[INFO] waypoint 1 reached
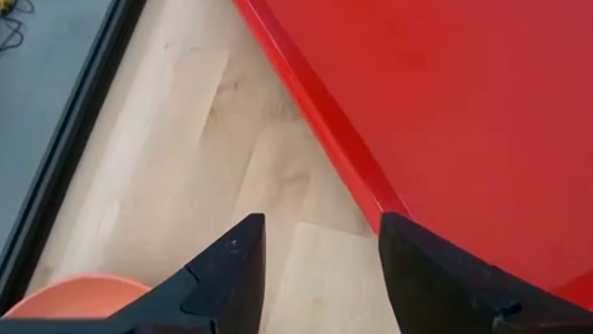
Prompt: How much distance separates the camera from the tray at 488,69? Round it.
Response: Roughly 24 cm

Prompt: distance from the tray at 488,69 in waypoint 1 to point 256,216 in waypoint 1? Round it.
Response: Roughly 20 cm

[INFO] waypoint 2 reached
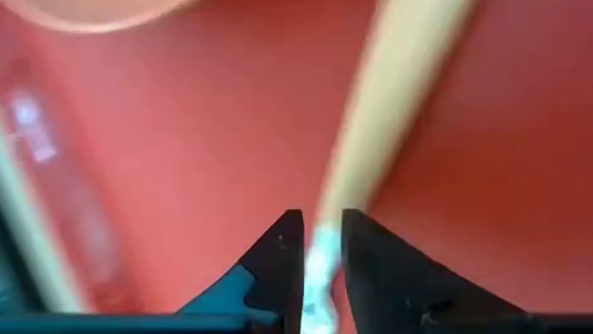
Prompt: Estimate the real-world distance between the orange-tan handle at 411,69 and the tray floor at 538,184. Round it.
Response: Roughly 4 cm

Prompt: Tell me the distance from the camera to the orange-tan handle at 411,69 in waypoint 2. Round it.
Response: Roughly 10 cm

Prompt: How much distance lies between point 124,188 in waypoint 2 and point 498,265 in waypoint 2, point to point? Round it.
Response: Roughly 16 cm

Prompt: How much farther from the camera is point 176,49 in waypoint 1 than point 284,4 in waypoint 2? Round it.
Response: 22 cm

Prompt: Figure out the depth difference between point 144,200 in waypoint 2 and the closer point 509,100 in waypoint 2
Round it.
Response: Roughly 9 cm

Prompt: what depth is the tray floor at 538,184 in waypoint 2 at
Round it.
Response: Roughly 9 cm

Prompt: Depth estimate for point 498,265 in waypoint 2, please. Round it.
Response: Roughly 10 cm

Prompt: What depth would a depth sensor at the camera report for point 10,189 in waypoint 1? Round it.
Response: Roughly 167 cm

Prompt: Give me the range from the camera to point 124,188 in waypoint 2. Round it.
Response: Roughly 19 cm

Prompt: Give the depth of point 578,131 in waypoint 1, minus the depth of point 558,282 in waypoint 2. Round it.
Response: 12 cm

